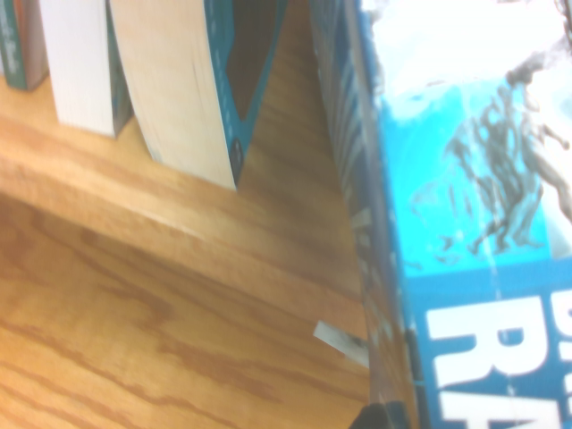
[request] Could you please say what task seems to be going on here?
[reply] A book appears to be being placed on or taken from a bookshelf.
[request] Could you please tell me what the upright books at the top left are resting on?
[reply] A wooden shelf
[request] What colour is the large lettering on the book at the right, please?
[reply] White
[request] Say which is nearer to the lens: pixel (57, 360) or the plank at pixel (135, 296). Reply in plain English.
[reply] Of the plank at pixel (135, 296) and pixel (57, 360), the one nearer the lens is pixel (57, 360).
